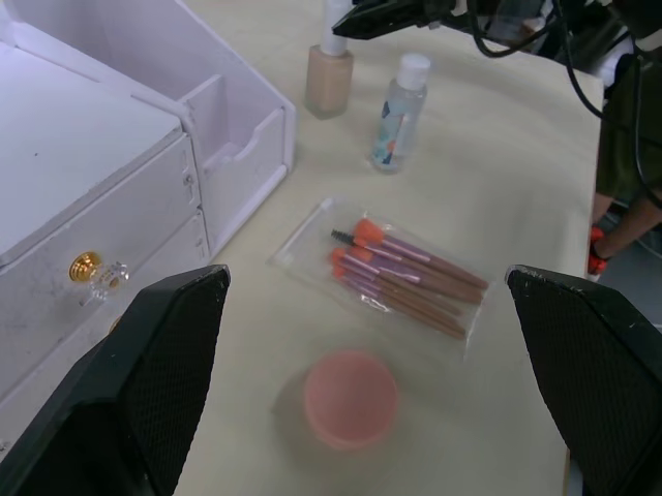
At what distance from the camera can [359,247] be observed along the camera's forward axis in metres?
0.312

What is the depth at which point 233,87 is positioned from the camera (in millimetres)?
312

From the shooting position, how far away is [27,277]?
0.151 meters

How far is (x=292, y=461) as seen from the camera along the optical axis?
8.42 inches

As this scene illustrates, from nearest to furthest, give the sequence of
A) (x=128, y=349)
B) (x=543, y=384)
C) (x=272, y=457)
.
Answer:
(x=128, y=349) < (x=543, y=384) < (x=272, y=457)

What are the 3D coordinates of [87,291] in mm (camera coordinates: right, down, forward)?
(-110, 21, 183)

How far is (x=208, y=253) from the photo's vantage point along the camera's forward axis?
0.276 meters

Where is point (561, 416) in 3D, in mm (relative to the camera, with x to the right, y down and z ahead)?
(45, 33, 78)

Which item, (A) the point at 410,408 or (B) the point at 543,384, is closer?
(B) the point at 543,384

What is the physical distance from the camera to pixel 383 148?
0.361 metres

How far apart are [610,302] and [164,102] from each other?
20.8 centimetres

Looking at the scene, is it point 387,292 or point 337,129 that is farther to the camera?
point 337,129

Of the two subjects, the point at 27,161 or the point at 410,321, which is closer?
the point at 27,161

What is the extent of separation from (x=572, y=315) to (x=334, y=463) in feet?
0.584

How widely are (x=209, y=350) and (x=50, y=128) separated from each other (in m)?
0.166

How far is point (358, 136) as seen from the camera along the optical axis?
1.351ft

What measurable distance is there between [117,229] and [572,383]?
0.182 metres

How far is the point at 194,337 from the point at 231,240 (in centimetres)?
23.9

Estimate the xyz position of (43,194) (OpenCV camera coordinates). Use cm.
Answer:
(-11.5, -2.0, 16.2)

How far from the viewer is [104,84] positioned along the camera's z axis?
215 mm

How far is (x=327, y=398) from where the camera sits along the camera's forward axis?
8.96 inches

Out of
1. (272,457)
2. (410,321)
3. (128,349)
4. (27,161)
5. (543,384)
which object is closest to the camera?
(128,349)

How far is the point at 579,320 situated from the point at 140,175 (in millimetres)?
177
